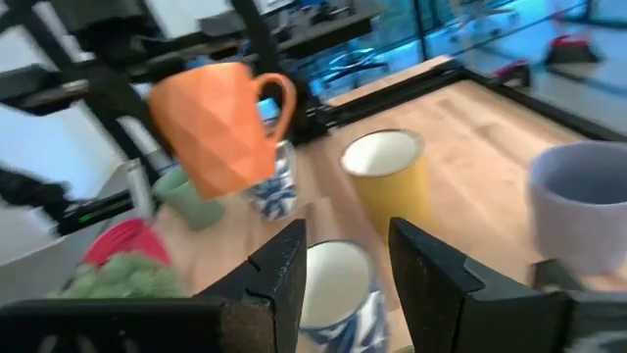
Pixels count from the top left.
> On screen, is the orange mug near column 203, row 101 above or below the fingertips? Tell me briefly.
In the image, the orange mug near column 203, row 101 is above the fingertips.
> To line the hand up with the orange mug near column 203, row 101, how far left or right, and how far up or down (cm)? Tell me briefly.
About 9.9 centimetres left and 2.5 centimetres up.
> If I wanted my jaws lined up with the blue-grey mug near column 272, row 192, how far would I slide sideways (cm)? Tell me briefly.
8.2 centimetres left, more or less.
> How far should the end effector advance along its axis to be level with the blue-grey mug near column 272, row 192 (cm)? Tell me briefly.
34.9 centimetres forward.
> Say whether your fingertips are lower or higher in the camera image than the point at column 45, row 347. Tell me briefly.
In the camera image, the fingertips appear higher than the point at column 45, row 347.
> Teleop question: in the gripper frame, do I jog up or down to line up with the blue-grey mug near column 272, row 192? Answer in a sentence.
You'd move down.
